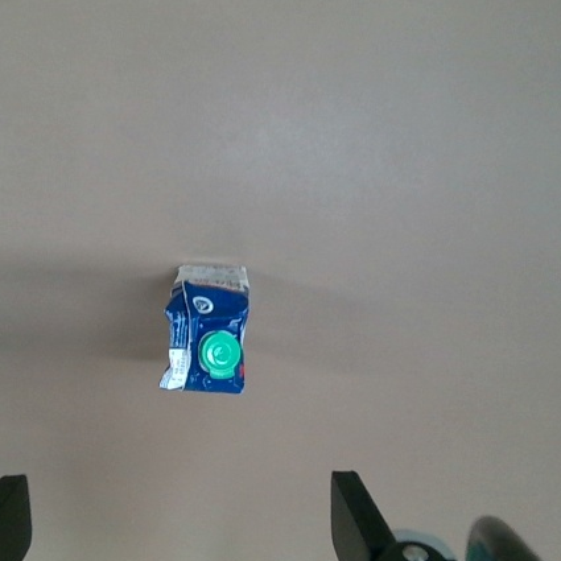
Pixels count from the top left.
the green cap distance from fingertips ... 226 mm
